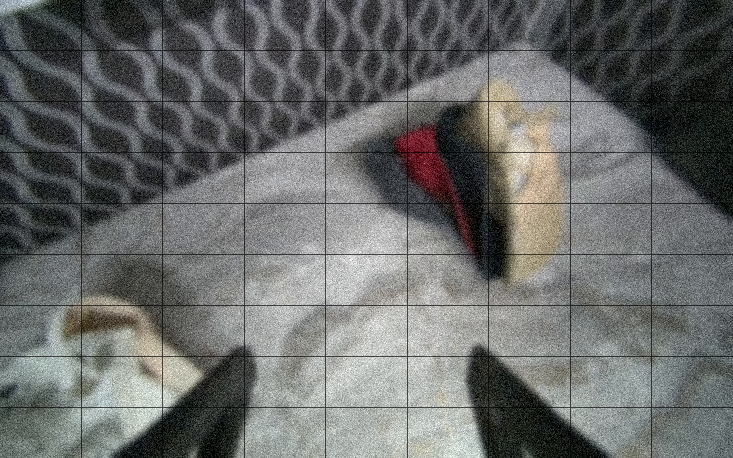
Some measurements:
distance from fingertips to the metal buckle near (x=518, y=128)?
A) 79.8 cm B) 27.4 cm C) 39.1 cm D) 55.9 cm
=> C) 39.1 cm
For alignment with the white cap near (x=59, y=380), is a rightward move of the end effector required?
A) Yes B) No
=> B) No
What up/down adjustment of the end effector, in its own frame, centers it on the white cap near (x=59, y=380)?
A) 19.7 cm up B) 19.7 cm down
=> B) 19.7 cm down
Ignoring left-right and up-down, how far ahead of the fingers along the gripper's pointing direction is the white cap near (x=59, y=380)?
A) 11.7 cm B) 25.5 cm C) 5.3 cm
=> A) 11.7 cm
